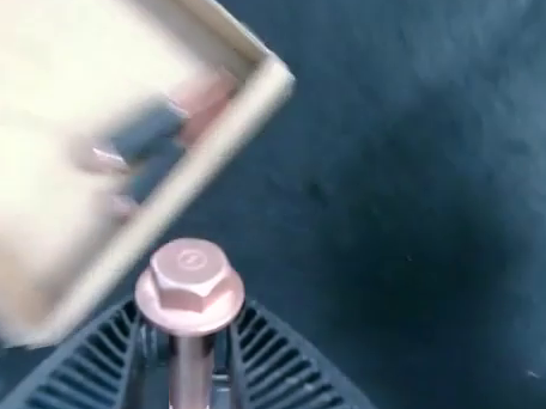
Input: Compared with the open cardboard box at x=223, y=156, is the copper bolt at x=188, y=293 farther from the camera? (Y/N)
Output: N
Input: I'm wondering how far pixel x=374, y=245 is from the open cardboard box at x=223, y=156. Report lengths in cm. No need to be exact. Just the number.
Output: 9
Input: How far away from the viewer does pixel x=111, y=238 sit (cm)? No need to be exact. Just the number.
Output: 28
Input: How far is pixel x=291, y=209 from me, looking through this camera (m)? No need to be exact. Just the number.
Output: 0.27
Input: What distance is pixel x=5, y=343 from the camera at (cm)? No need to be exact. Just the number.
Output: 28
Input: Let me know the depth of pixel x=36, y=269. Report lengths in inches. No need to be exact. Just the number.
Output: 11
